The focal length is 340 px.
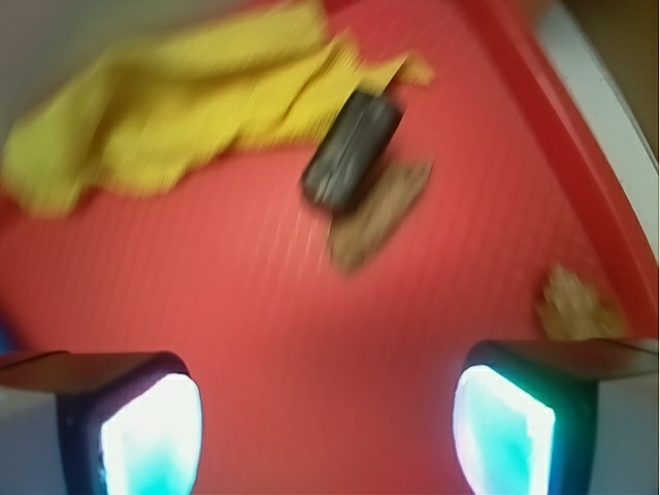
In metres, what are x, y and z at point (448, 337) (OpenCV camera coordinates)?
(0.063, 0.040, 0.158)

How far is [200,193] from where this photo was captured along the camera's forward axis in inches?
6.61

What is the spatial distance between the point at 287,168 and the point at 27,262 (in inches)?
5.91

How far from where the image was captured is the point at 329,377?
16.1 centimetres

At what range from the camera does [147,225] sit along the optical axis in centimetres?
16.9

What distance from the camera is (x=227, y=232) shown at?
0.166 metres

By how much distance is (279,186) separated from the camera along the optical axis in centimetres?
16.5

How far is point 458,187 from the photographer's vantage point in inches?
6.27

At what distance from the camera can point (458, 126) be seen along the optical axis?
0.526 ft

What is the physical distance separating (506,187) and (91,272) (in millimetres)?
211

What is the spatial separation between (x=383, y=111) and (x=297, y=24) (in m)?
0.074

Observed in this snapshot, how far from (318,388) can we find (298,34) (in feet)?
0.566

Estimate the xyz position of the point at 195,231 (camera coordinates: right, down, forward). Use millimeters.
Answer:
(-58, -10, 167)

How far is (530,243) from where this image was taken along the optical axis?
0.513 ft

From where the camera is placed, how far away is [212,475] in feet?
0.538

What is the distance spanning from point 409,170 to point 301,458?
146mm

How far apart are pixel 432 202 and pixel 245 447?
0.149 metres

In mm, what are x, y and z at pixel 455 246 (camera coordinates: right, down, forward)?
(67, -3, 159)
